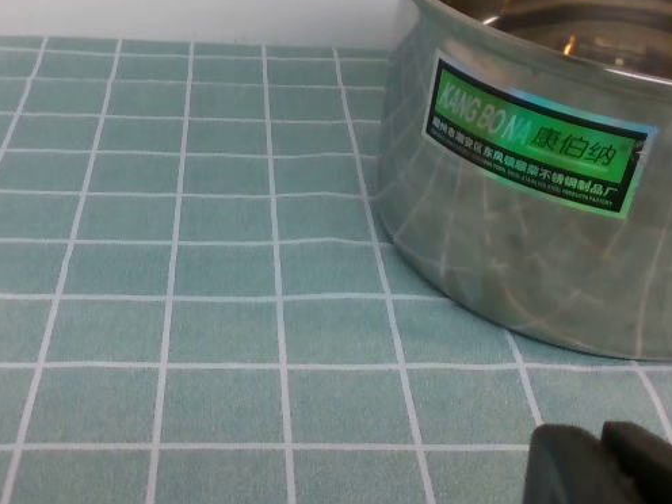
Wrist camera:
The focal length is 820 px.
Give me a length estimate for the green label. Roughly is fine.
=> 84 mm.
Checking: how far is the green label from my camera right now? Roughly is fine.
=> 304 mm.
